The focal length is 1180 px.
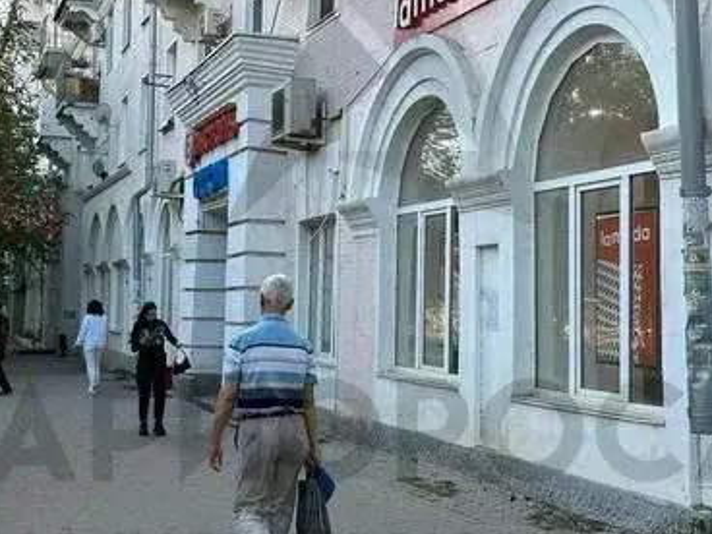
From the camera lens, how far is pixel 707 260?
23.1 ft

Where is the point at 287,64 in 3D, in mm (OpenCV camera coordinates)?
(-902, -2661, 15452)

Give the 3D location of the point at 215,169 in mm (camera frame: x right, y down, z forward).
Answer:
(-2035, -1424, 17157)

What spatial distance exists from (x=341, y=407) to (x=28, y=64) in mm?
14914

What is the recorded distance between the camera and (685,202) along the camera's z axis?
714cm

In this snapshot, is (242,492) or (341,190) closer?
(242,492)

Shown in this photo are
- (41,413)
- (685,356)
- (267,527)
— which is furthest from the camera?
(41,413)

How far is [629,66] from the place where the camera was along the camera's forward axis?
28.2 ft

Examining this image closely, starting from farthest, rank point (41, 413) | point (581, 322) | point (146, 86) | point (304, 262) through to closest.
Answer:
point (146, 86) → point (41, 413) → point (304, 262) → point (581, 322)

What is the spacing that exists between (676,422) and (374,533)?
220 centimetres

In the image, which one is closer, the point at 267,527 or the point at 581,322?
the point at 267,527

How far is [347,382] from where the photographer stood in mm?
13476

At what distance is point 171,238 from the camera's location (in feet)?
74.1

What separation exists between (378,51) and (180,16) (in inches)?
369

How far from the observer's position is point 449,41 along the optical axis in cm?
1085

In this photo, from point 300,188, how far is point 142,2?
13437mm

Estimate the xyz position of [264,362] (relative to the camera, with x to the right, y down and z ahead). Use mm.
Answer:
(-474, 493, 6137)

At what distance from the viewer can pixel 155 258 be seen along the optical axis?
23.9 m

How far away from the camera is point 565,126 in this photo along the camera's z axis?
31.0ft

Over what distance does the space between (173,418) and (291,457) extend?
1052 cm

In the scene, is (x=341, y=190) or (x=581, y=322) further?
(x=341, y=190)

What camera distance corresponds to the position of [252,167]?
1549 cm

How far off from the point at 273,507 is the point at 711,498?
2.86 metres
